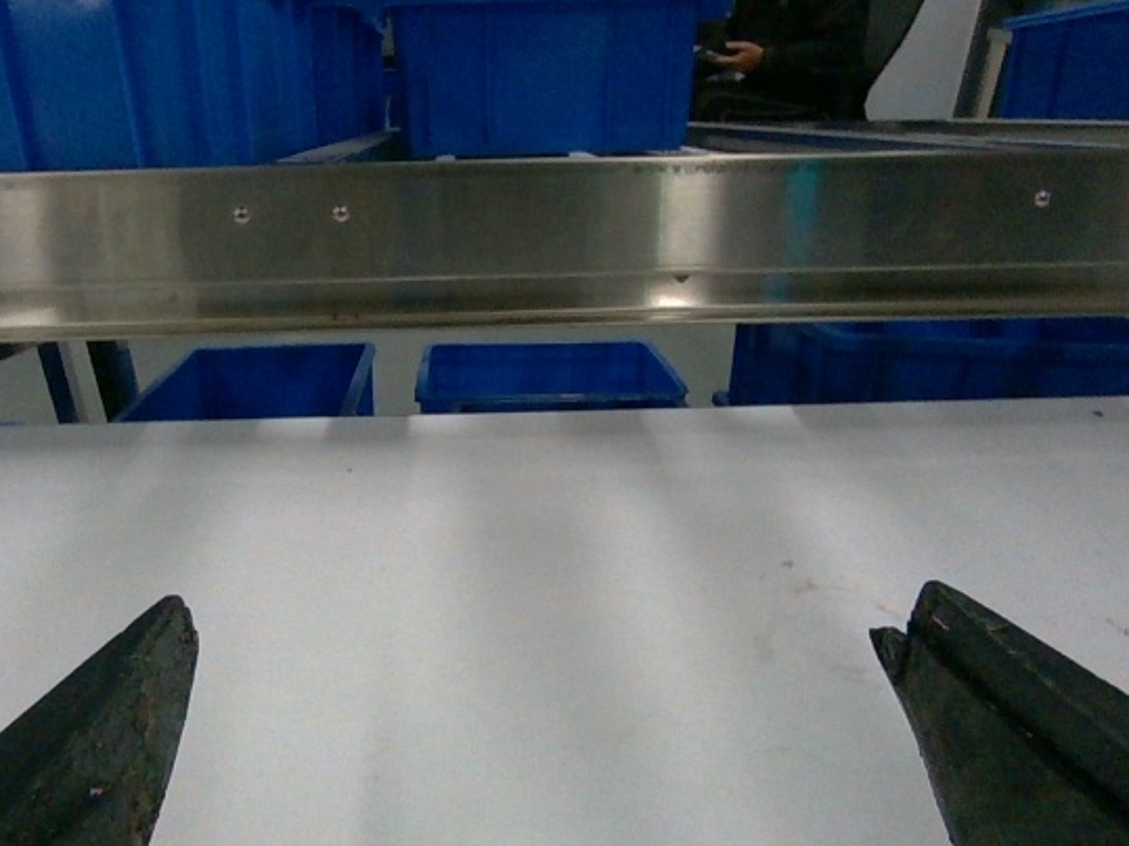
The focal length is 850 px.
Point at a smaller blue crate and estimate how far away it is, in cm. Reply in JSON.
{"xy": [298, 380], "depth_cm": 150.9}
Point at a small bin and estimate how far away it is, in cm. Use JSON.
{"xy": [1067, 61], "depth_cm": 117.4}
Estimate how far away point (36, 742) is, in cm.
7.4
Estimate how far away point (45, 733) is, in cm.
7.5
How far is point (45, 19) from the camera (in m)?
0.455
